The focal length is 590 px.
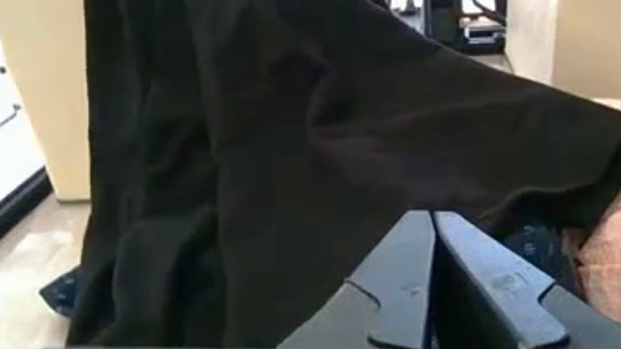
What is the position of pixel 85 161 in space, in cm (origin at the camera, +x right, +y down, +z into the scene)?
(-19.7, -1.2, 53.8)

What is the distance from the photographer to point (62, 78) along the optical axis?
1.619 feet

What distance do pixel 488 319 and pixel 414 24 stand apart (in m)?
0.769

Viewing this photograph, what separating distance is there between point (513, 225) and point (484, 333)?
0.713ft

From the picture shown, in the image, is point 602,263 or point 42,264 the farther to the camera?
point 42,264

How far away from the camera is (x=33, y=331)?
408 millimetres

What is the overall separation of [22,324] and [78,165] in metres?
0.165

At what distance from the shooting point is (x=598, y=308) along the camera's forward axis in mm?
258

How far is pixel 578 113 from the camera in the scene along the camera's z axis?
0.288 meters

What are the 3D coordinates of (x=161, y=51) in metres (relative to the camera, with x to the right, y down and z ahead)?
(-0.092, -0.077, 0.370)

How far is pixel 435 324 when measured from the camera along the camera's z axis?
9.3 cm

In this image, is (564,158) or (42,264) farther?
(42,264)

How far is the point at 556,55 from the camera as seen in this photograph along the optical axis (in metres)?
0.426

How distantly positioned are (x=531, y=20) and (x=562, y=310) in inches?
19.42

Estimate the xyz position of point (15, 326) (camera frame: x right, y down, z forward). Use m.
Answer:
(-0.196, 0.101, 0.417)

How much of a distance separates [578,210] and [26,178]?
496mm

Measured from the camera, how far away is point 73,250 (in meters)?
0.487

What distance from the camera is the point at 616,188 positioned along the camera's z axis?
0.274m

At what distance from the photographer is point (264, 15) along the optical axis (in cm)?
33.7
